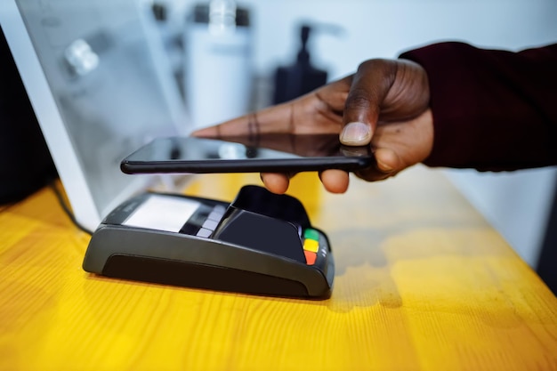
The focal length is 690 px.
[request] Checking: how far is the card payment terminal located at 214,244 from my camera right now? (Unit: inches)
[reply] Estimated at 15.4 in.
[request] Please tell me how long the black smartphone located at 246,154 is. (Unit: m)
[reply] 0.151 m end to end.
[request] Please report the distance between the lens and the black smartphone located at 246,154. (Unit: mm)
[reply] Approximately 428 mm.
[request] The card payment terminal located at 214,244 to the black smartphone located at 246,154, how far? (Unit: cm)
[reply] Looks like 6.6 cm.
